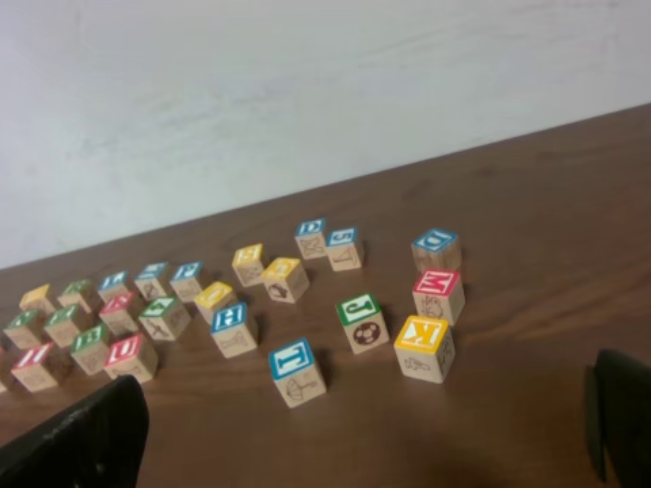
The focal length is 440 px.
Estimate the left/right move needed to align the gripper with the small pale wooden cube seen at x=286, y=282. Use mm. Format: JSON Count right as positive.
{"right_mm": -64}
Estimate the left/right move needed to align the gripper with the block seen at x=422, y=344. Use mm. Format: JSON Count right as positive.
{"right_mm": 44}
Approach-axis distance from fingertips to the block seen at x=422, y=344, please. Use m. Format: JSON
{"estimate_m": 0.163}
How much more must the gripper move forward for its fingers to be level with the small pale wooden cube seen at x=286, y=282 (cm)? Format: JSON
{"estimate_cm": 28.1}
